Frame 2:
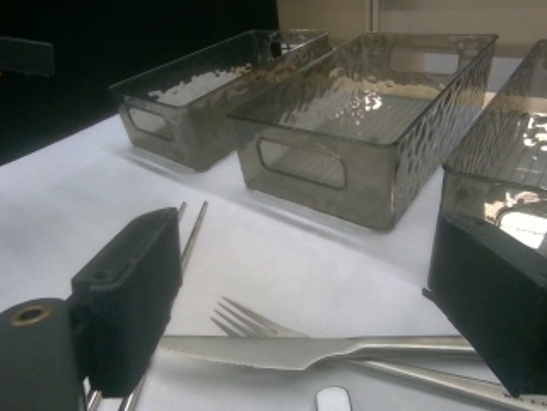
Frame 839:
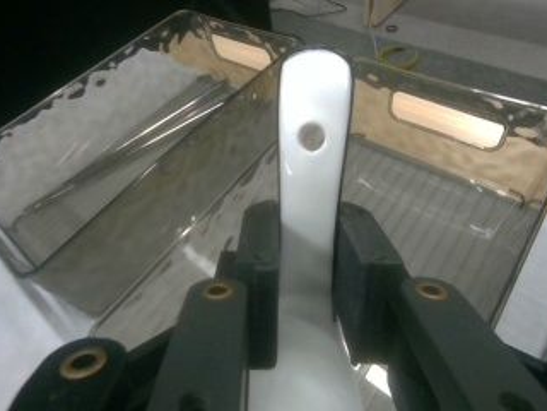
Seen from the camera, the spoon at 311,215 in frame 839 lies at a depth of 8.5 cm.
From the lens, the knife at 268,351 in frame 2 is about 20.3 cm away.
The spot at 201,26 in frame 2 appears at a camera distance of 81.7 cm.
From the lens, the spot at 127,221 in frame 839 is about 24.7 cm away.
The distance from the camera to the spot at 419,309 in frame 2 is 22.9 cm.
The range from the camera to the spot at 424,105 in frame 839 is 27.3 cm.
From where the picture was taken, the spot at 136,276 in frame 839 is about 27.8 cm away.
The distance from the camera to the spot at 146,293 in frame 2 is 7.8 cm.
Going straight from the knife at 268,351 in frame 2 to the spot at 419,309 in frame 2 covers 9.7 cm.
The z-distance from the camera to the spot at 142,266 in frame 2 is 7.7 cm.
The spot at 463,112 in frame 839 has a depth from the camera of 25.7 cm.
